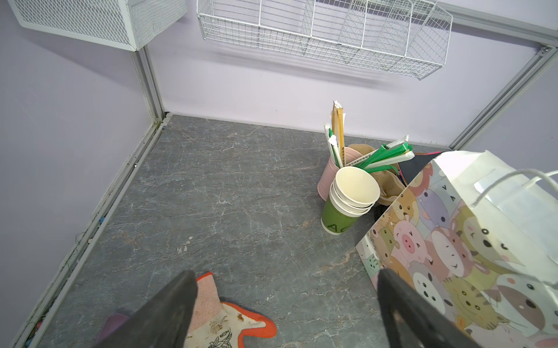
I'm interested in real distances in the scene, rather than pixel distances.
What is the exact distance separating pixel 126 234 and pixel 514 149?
1147 mm

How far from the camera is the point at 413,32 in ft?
1.812

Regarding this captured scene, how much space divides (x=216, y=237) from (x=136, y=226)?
163 millimetres

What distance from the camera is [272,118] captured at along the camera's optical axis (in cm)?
72.6

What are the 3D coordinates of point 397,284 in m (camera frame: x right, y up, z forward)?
(0.048, -0.044, 0.081)

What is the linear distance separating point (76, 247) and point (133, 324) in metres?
0.500

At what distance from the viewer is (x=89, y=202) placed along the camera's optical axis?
1.400ft

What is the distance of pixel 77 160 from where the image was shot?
0.395 meters

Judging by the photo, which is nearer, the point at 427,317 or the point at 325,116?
the point at 427,317

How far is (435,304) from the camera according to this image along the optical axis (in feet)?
0.895

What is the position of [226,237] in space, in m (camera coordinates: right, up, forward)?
(-0.118, -0.132, 0.417)

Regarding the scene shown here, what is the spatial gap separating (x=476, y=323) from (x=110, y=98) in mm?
756

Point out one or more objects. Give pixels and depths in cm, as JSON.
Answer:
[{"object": "orange glove", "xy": [230, 319], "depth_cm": 30.9}]

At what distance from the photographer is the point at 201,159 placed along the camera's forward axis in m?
0.550

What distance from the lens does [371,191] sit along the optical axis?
39.4 centimetres

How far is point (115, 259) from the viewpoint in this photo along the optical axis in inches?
14.08

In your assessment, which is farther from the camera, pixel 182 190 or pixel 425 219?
pixel 182 190

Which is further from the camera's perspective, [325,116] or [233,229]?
[325,116]
